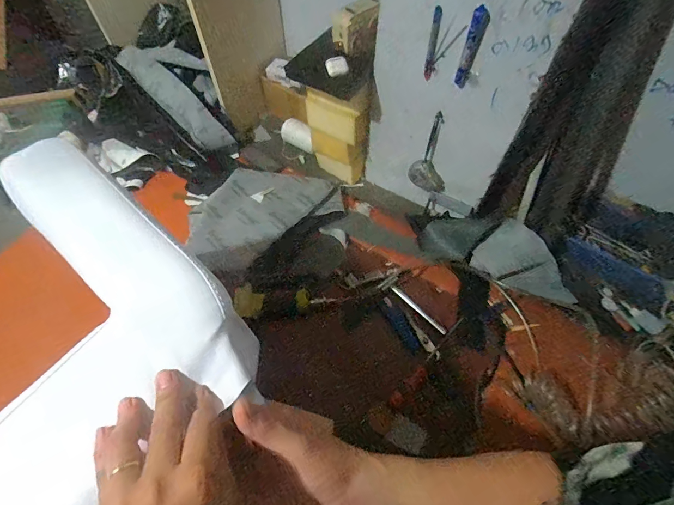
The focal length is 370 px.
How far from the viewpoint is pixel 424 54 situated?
0.692m

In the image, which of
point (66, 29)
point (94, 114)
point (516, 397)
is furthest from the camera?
point (66, 29)

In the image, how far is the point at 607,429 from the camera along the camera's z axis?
710 millimetres

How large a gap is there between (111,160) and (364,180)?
0.752 m

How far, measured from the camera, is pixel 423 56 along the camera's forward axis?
69.6 cm

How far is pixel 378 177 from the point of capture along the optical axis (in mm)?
1002

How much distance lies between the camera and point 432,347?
80.1cm

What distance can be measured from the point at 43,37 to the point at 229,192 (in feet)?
3.348

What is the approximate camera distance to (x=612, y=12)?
519mm

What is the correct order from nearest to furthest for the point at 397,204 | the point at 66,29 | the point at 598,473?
the point at 598,473 → the point at 397,204 → the point at 66,29

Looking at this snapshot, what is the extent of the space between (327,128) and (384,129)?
143mm

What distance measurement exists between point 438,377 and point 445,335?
0.093 meters

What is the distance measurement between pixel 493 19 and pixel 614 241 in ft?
2.036

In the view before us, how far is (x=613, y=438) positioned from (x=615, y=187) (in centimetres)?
48.6

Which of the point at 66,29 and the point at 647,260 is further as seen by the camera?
the point at 66,29

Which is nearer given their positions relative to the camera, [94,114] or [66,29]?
[94,114]

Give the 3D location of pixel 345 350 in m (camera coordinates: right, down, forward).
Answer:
(0.018, 0.212, 0.799)

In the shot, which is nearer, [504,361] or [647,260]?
[504,361]

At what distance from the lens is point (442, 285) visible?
872 mm

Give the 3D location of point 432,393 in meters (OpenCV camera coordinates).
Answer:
(0.195, 0.289, 0.761)

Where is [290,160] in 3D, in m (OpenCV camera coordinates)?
(-0.141, -0.278, 1.110)

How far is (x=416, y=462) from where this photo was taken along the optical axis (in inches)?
12.83

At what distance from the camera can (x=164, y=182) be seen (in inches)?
41.57
